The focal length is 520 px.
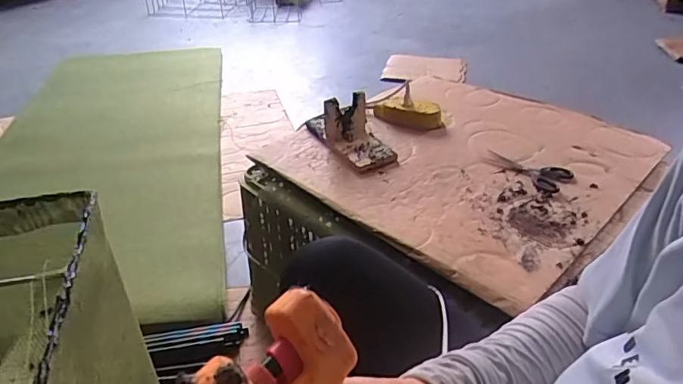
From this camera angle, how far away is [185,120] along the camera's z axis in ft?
5.538

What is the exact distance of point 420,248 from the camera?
0.711 meters

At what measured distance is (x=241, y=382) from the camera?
241mm

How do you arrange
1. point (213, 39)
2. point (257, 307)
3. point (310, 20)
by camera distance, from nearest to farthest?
point (257, 307) < point (213, 39) < point (310, 20)

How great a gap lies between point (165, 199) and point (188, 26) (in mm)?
1436

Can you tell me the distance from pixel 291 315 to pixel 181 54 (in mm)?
2060

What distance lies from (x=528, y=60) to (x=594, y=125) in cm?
141.1

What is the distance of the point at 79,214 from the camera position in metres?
0.450

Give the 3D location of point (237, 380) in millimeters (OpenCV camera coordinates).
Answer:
(-48, 88, 241)

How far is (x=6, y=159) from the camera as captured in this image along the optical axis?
4.850 ft

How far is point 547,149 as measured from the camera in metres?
0.930

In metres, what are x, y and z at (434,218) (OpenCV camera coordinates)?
(0.138, 0.040, 0.776)

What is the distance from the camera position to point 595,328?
380 millimetres

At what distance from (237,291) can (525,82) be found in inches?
64.30

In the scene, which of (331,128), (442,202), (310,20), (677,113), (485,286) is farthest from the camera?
(310,20)

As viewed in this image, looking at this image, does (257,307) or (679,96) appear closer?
(257,307)

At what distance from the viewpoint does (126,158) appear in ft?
4.904

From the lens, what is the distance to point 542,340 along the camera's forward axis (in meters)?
0.382

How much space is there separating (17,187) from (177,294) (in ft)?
2.302

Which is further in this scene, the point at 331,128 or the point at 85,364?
the point at 331,128

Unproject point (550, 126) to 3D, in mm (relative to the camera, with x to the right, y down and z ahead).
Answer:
(405, -127, 1007)

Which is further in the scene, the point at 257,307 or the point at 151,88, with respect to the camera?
the point at 151,88

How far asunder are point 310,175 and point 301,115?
97.2 cm
